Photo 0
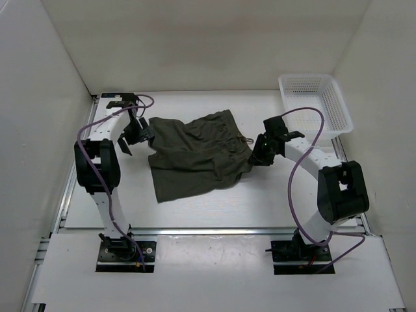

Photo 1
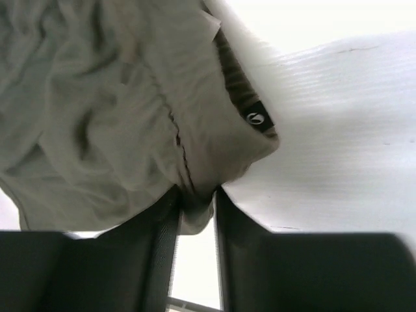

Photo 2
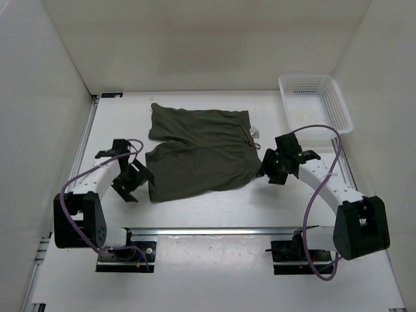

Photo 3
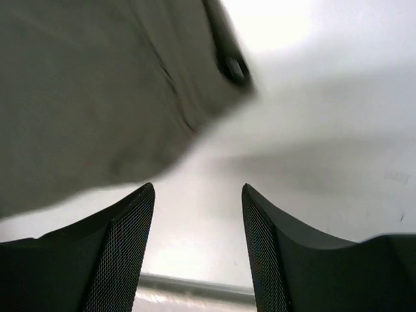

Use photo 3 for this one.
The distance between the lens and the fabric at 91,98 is 9.0 inches.
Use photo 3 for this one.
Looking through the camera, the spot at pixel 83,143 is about 10.3 inches away.
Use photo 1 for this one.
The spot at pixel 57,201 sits 11.3 inches from the camera.
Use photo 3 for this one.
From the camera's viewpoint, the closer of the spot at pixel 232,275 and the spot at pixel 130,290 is the spot at pixel 130,290.
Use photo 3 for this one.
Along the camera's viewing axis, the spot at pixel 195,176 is 9.2 inches out.
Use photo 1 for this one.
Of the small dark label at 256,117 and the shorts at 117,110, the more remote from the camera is the shorts.
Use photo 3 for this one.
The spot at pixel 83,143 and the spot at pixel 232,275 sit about 8.5 inches from each other.
